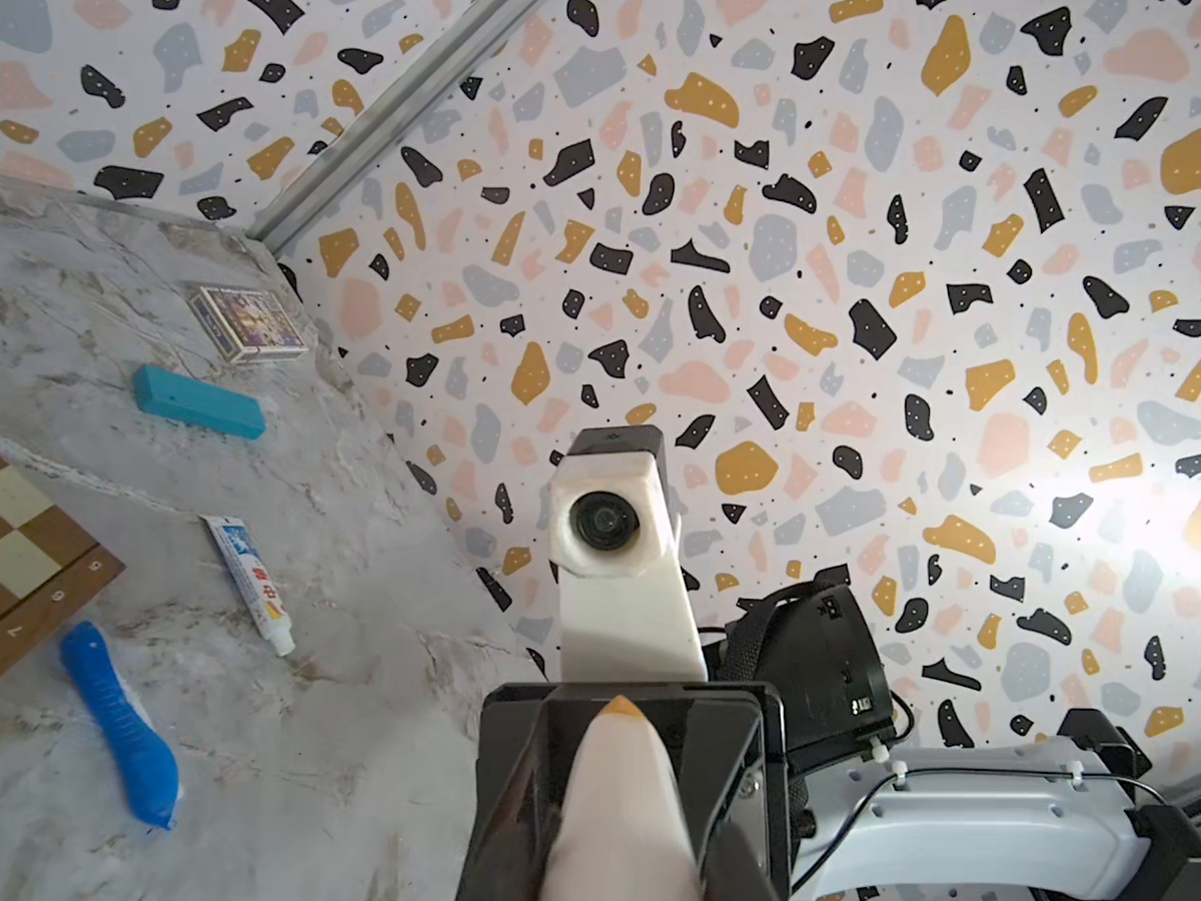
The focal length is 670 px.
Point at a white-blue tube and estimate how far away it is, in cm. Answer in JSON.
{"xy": [251, 572], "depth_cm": 46.0}
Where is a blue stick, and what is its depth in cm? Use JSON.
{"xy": [120, 728], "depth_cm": 34.3}
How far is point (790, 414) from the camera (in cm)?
70.6
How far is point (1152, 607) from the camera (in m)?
0.68
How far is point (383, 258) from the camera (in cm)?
74.4
